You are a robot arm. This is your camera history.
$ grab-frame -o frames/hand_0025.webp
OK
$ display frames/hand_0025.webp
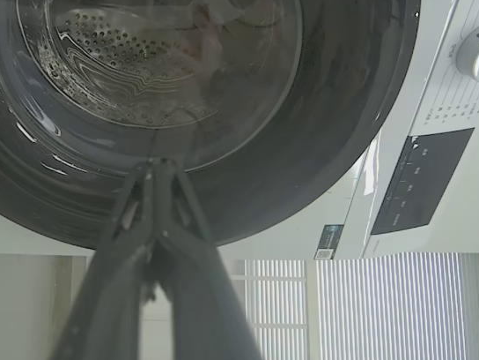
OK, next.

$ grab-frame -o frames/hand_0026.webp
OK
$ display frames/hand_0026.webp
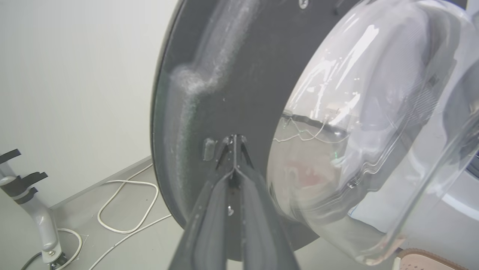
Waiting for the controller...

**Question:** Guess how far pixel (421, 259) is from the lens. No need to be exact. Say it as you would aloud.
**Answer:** Three hundred ninety-six millimetres.

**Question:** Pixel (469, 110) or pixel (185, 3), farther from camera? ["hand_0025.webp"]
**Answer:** Pixel (469, 110).

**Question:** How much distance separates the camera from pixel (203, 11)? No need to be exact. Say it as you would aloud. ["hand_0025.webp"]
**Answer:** Four hundred thirty-one millimetres.

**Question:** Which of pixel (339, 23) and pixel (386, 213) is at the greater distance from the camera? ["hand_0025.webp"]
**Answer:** Pixel (386, 213).

